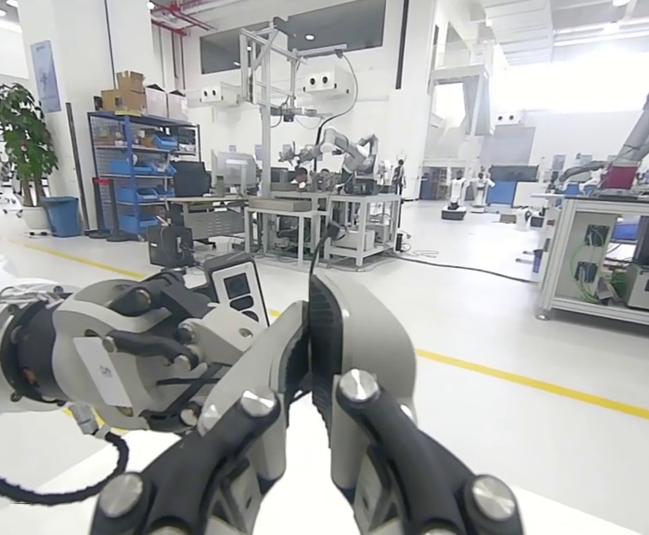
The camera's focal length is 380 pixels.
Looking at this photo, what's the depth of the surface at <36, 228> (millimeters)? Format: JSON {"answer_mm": 4466}
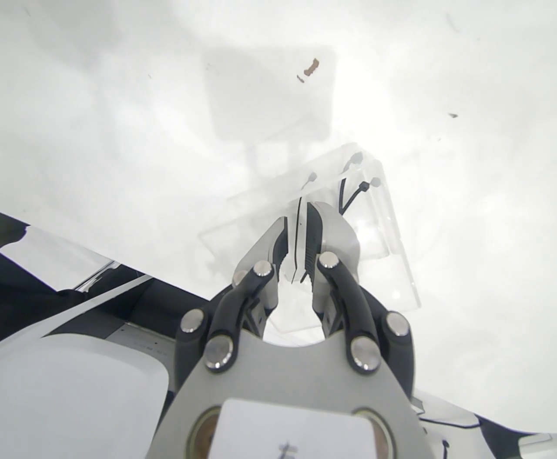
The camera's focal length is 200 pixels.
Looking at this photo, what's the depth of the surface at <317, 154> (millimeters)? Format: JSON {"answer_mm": 112}
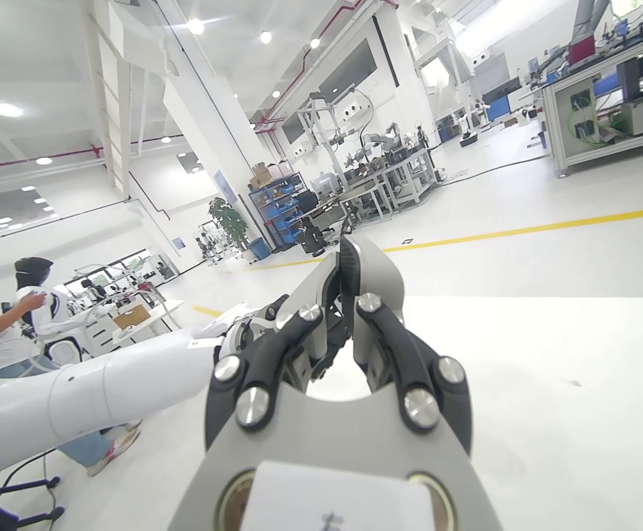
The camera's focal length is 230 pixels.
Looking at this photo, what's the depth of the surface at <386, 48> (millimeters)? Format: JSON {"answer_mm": 5423}
